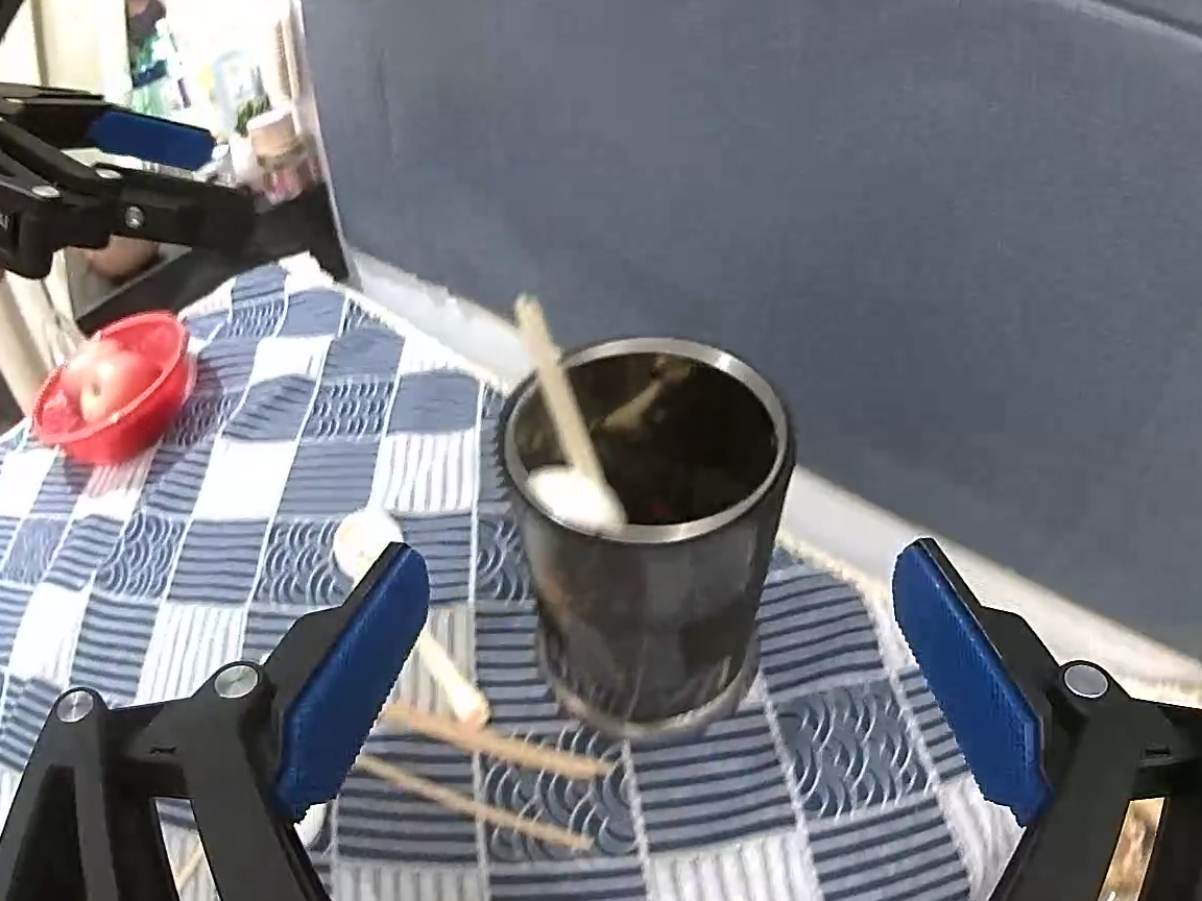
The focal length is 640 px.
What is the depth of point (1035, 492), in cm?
29.4
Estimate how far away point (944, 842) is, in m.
0.220
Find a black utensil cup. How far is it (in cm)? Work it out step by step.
Location: (651, 606)
Endpoints: (529, 562), (782, 510)
Size in the image = √((782 - 529)² + (562 - 510)²) = 258 px
True size ≈ 8.8 cm
Depth = focal length × true size / size in the image = 640 × 8.8 / 258 = 21.8 cm
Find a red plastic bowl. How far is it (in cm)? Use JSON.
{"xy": [159, 338], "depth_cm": 45.9}
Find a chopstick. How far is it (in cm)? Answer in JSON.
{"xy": [395, 776], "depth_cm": 25.1}
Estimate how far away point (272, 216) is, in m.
0.637
